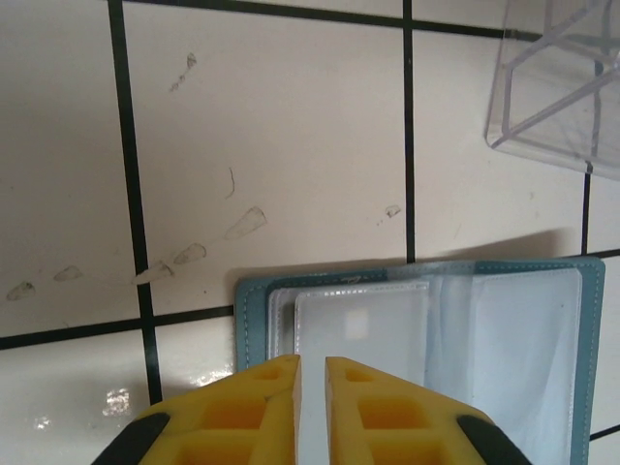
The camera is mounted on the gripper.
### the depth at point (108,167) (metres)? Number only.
0.116

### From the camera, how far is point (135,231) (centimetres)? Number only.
12.0

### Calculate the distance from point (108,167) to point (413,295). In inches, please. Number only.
4.4

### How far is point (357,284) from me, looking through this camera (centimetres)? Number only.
14.1

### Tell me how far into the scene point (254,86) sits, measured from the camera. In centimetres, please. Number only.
12.7

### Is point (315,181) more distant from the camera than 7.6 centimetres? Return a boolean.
True

